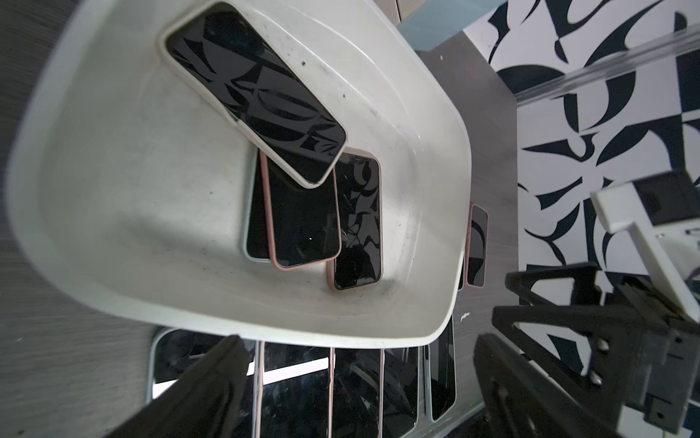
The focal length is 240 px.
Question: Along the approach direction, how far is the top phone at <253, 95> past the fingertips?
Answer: 15.8 centimetres

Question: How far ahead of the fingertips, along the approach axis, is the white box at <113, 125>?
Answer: 11.5 centimetres

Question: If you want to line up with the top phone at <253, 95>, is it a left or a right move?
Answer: left

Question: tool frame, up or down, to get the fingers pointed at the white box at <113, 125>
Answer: up

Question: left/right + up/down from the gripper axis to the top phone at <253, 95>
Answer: left by 8.2 centimetres, then up by 7.8 centimetres

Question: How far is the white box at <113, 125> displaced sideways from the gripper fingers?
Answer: left by 16.8 centimetres

